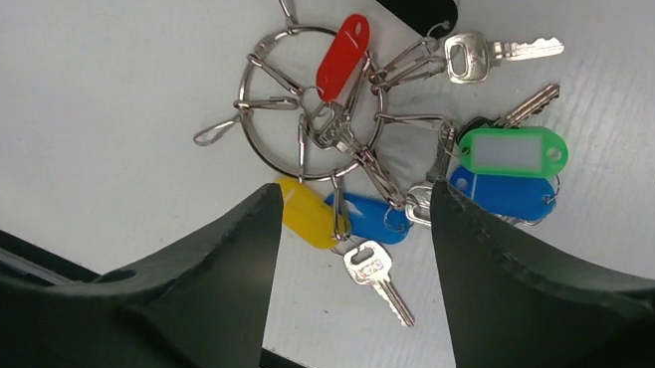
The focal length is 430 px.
**Question:** Scanning this photo from bottom to top, which of the green tag at column 524, row 151 or the blue-tagged key at column 380, row 223 do you reach last?
**Answer:** the green tag

**Question:** If I drag the green tag at column 524, row 151 straight toward the blue-tagged key at column 380, row 223, which way does it move in the image, right or left?
**Answer:** left

**Question:** Using clock directions with 12 straight ahead, is the green tag at column 524, row 151 nearer 3 o'clock or 9 o'clock for someone in front of the camera facing it?
**Answer:** 9 o'clock

